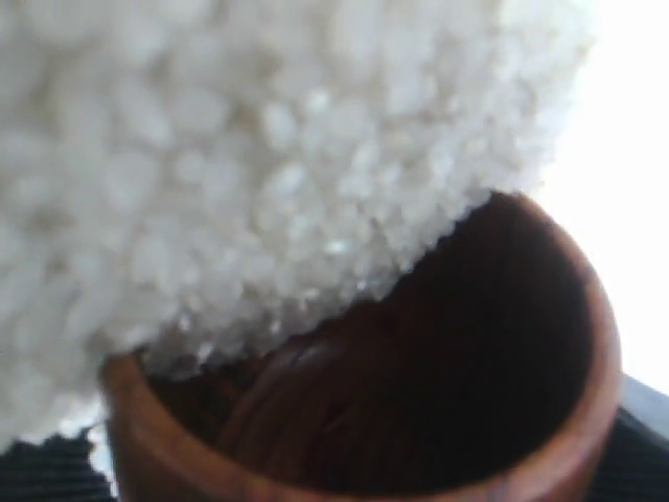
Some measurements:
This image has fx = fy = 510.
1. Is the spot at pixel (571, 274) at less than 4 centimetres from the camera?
no
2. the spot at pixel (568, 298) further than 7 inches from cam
no
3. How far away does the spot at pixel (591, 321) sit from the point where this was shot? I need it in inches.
around 3.1 inches
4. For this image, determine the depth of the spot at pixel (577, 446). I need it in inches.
around 2.5 inches
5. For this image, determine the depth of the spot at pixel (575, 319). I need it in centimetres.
around 8.3 centimetres
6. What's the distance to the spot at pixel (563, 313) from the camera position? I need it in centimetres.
around 8.7 centimetres
